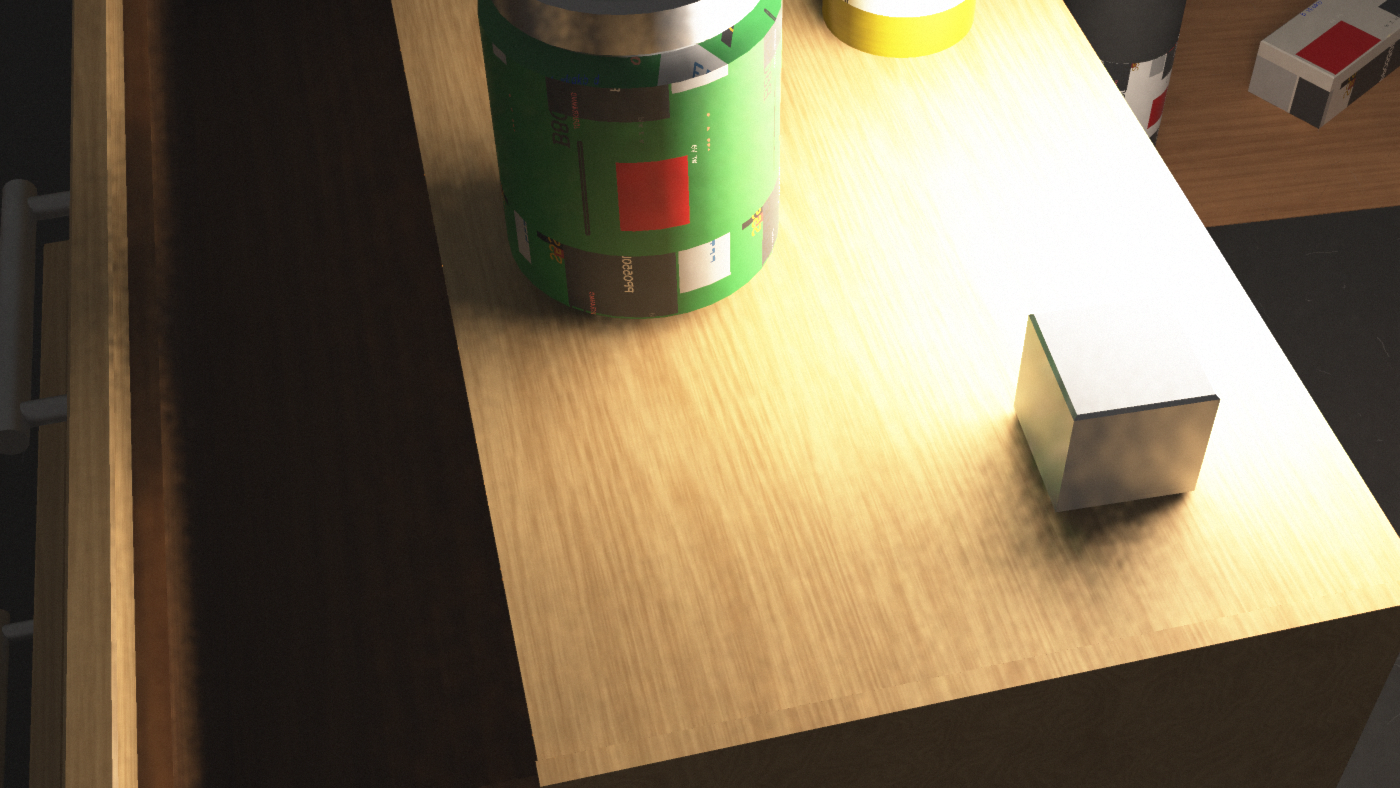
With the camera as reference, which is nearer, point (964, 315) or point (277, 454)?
point (964, 315)

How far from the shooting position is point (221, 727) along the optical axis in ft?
1.619

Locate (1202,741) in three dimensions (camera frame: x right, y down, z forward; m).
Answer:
(0.120, 0.083, 0.430)

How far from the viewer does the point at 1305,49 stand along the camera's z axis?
1.025m

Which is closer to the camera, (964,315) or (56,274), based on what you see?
(964,315)

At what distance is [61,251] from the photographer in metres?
0.828

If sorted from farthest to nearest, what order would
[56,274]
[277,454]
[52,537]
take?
[56,274], [52,537], [277,454]

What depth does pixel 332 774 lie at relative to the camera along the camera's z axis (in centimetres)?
50.2

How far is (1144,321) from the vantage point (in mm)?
419

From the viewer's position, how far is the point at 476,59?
548 millimetres

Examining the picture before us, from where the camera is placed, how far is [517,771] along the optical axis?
50.1 centimetres

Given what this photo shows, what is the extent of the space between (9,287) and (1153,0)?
559 mm

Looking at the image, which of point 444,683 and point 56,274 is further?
point 56,274

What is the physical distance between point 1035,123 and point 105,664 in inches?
11.58

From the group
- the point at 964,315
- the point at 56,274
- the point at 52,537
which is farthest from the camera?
the point at 56,274

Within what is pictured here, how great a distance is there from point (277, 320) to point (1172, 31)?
49.0 centimetres

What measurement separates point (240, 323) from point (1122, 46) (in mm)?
476

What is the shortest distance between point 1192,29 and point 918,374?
0.725 meters

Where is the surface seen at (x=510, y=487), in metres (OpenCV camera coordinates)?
(-0.046, 0.023, 0.433)

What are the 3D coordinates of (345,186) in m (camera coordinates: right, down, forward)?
(-0.133, -0.078, 0.671)

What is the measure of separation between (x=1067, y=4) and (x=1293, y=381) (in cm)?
48.6

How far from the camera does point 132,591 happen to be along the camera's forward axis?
446 millimetres

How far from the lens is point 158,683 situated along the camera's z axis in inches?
16.90
